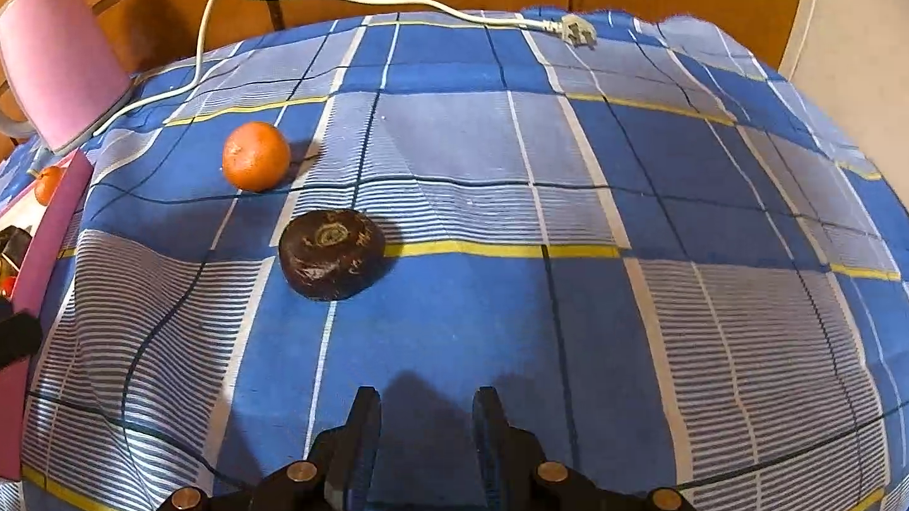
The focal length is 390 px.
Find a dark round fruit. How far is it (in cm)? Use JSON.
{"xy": [331, 253], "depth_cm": 15.0}
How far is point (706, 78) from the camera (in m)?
0.283
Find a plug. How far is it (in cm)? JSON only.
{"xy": [577, 31], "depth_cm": 29.9}
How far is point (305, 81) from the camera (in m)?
0.285
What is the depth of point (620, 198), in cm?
18.8
